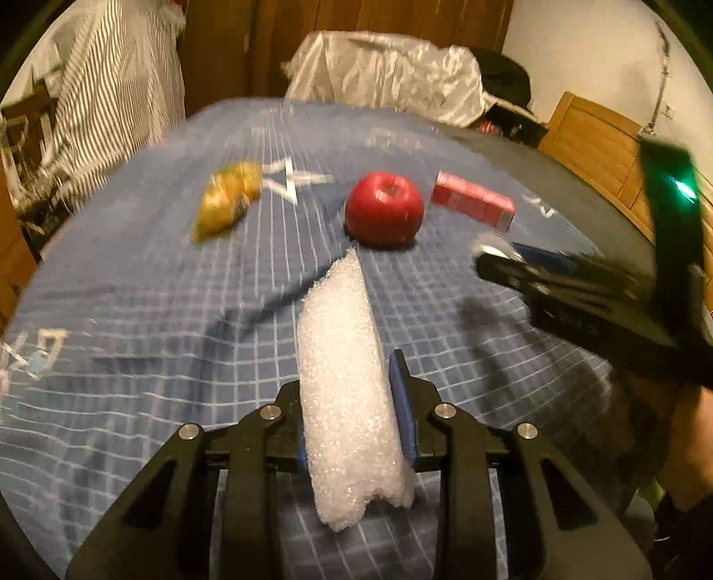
Q1. I'm wondering how far the spot at pixel <191, 458> is from the spot at pixel <497, 138>. Answer in centimeters. Use a full sentence.
A1. distance from the spot at pixel <497, 138> to the spot at pixel <191, 458> is roughly 157.7 cm

Q2. How far off is the spot at pixel <265, 89> from whoever took this picture? Answer in centimeters. Use a full sentence.
A2. The range from the camera to the spot at pixel <265, 89> is 137.8 cm.

Q3. Work out how far the spot at pixel <321, 495> is from the camera's viewpoint. Answer in centimeters. Use a full sentence.
A3. The scene depth at the spot at pixel <321, 495> is 6.5 cm.

Q4. Quick one: the spot at pixel <509, 144> nearer the lens than the spot at pixel <470, 429>?
A4. Nope.

Q5. How far is it from the spot at pixel <265, 89> over to the spot at pixel <539, 134>? Answer in centimeters. Use a full sentence.
A5. The spot at pixel <539, 134> lies at a distance from the spot at pixel <265, 89> of about 182.7 cm.

